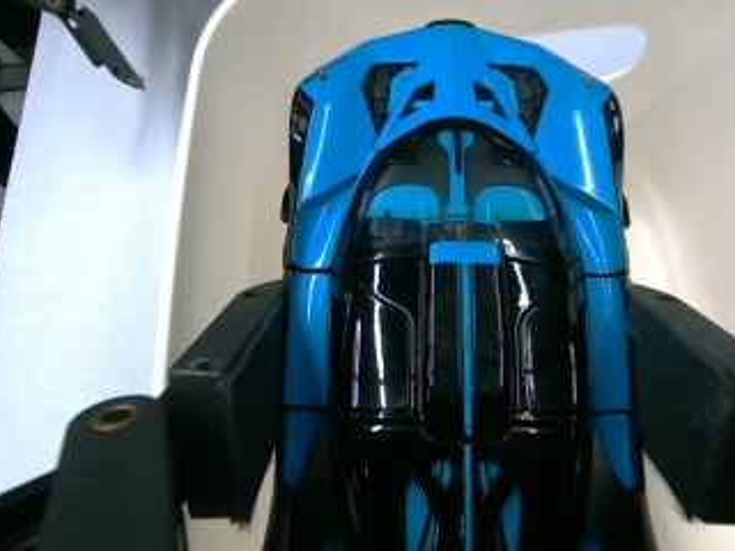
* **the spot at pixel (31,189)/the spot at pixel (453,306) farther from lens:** the spot at pixel (31,189)
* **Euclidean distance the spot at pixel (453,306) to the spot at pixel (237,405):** 0.035 m
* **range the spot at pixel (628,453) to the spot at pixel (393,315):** 0.043 m
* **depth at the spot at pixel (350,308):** 0.084 m
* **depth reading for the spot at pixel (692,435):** 0.069 m
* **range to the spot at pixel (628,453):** 0.076 m
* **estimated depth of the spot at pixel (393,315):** 0.082 m
